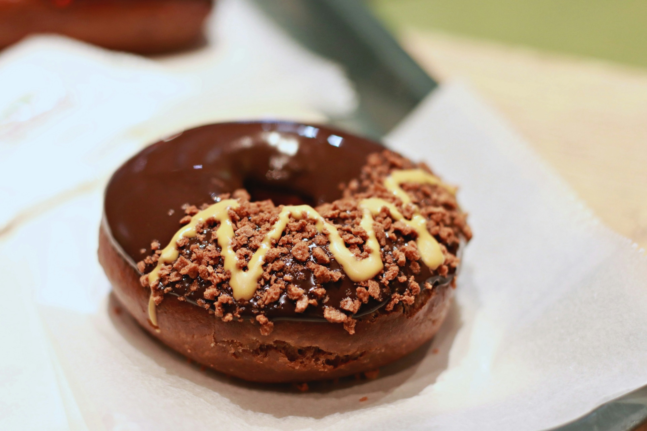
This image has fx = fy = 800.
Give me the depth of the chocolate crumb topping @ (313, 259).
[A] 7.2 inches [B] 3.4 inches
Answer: A
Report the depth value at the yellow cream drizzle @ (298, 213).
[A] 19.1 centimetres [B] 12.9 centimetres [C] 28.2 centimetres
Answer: A
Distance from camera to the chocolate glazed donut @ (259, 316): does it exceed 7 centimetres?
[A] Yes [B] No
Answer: A
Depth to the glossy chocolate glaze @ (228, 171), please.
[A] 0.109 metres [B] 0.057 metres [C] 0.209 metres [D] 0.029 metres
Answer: C
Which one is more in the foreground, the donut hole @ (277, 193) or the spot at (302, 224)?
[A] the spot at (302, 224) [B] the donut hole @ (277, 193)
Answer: A
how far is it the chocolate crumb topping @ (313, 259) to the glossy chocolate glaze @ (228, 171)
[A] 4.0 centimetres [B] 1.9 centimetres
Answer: A
